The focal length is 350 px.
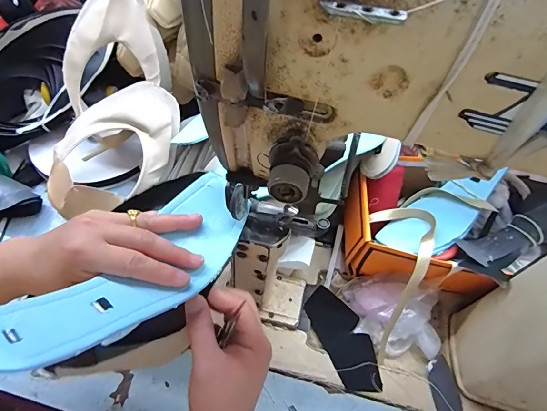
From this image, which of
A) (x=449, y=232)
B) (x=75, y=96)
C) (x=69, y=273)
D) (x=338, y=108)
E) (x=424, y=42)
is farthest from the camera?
(x=75, y=96)

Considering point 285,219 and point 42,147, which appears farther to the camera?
point 42,147

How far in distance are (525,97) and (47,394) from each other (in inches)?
19.22

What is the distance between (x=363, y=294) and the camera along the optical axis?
45.5cm

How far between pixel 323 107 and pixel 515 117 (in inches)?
3.09

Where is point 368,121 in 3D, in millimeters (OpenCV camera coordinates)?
(45, -40, 172)

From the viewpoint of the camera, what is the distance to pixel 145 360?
29.7cm

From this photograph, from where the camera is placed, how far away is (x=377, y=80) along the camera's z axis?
6.11 inches

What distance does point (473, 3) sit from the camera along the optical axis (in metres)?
0.13

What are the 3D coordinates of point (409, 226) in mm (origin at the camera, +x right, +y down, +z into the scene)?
(176, 27, 475)

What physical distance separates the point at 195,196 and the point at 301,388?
25.5 cm

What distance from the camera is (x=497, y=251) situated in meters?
0.46

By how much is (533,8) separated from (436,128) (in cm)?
5.3

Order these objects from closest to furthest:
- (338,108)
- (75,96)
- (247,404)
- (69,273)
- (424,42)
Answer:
(424,42) < (338,108) < (69,273) < (247,404) < (75,96)

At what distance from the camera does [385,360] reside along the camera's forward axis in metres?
0.44

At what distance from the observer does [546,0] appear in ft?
0.41

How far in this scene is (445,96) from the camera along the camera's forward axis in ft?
0.50

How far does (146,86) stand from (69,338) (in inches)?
16.48

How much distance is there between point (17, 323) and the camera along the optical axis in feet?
0.58

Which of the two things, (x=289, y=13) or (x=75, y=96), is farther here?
(x=75, y=96)

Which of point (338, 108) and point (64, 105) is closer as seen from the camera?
point (338, 108)

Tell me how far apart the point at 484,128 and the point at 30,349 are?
0.24 m

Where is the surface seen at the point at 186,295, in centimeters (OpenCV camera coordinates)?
(-6.6, 6.7, 25.7)
